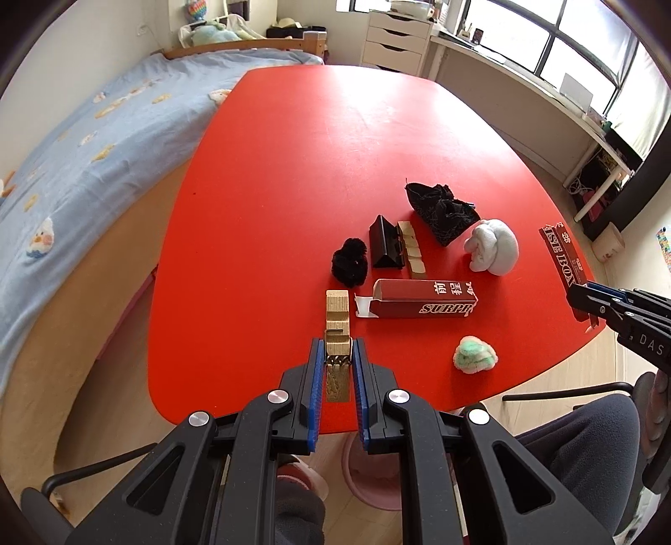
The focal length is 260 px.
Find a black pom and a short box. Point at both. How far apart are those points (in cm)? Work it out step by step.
Black pom: at (350, 262), depth ≈ 17.3 cm
Short box: at (419, 297), depth ≈ 17.2 cm
Offset in the image plane ≈ 5.4 cm
Depth offset = 17.3 - 17.2 = 0.1 cm
Distance = √(offset in the image plane² + depth offset²) = √(5.4² + 0.1²) = 5.4 cm
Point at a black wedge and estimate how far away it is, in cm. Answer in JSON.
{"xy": [383, 247], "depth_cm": 18.6}
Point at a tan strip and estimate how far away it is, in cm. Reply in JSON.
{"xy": [413, 249], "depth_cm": 20.4}
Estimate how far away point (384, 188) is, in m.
0.245
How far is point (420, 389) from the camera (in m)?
0.155
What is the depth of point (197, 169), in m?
0.237
